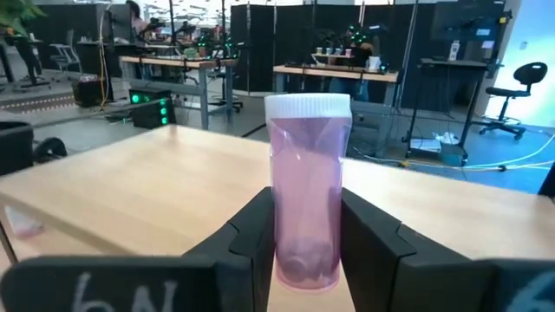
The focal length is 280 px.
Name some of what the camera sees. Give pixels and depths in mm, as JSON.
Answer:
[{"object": "pink bottle", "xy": [305, 185], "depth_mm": 85}]

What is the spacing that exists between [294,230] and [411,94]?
11.511 feet

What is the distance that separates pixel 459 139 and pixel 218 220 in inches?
138.79

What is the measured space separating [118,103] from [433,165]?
4.36 m

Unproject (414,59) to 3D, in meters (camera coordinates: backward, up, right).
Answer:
(-3.046, 1.036, 1.510)

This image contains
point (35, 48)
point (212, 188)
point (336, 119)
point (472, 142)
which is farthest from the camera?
point (35, 48)

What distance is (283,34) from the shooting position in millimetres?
4422

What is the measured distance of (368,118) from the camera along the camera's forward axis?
299.2 centimetres

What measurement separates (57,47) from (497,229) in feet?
17.16

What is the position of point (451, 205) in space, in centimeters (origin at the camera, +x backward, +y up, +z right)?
(-20.6, -3.9, 13.0)

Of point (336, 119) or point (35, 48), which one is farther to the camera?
point (35, 48)

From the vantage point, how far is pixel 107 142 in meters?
3.21

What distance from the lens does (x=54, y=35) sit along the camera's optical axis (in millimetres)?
4064

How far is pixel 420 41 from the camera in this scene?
297.7 cm

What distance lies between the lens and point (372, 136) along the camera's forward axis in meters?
2.97

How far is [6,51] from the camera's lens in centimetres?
423.8

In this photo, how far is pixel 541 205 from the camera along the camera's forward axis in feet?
0.70

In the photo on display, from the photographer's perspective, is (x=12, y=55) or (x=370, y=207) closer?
(x=370, y=207)
